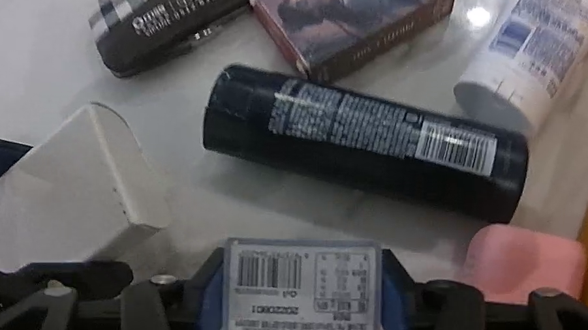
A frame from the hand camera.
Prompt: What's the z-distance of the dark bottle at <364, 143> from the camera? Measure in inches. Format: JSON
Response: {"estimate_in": 7.5}

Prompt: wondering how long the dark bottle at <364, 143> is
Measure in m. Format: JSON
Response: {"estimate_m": 0.133}

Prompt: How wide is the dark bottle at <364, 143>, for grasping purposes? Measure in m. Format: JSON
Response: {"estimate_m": 0.037}

